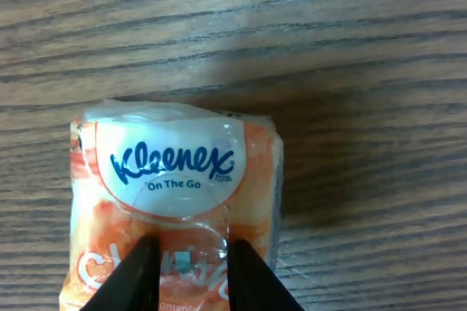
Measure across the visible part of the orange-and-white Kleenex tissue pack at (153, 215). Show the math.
Real size ≈ 5.5 cm
Opposite edges: (71, 210), (277, 223)
Apparent size = sqrt((277 - 71)^2 + (223 - 210)^2) = 206 px
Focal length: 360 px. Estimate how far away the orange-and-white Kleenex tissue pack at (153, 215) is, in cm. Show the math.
Distance = focal length * real size / apparent size = 360 * 5.5 / 206 = 9.6 cm
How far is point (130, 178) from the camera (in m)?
0.090
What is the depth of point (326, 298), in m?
0.113
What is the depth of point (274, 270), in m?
0.107
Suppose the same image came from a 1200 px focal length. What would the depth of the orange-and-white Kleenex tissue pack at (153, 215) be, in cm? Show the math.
Distance = focal length * real size / apparent size = 1200 * 5.5 / 206 = 32.0 cm
